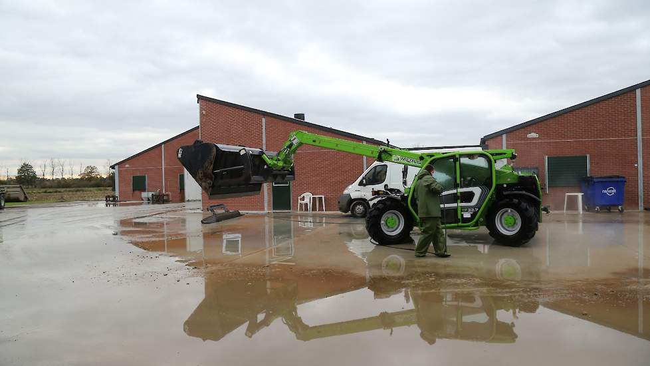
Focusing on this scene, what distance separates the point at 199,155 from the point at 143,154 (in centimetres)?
2521

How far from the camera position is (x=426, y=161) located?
9125 millimetres

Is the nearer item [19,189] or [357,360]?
[357,360]

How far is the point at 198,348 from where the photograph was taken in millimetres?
3855

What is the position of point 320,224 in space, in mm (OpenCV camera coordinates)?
(-155, 1291, 13219)

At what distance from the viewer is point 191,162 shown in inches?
397

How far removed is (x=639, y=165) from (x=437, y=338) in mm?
16119

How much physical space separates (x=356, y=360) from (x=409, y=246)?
17.8 feet

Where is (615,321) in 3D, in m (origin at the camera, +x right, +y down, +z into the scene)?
(2.88, 1.37, 4.22)

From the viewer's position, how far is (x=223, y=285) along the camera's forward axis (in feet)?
19.5

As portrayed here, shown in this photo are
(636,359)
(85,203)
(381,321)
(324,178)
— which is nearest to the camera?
(636,359)

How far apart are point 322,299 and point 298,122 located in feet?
46.9

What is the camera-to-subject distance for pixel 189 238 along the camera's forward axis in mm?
10656

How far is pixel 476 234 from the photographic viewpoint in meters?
10.3

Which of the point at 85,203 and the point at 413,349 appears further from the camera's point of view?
the point at 85,203

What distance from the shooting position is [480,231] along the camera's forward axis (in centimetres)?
1093

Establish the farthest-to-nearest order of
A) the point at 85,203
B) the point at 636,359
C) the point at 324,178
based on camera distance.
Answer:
the point at 85,203
the point at 324,178
the point at 636,359

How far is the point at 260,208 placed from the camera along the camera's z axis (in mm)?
19297

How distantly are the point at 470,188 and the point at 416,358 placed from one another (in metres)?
5.70

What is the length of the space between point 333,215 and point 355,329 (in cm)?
1187

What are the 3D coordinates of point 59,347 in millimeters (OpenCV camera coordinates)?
(-2456, 1515, 3936)

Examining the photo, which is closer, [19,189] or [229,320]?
[229,320]

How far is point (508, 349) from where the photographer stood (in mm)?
3680
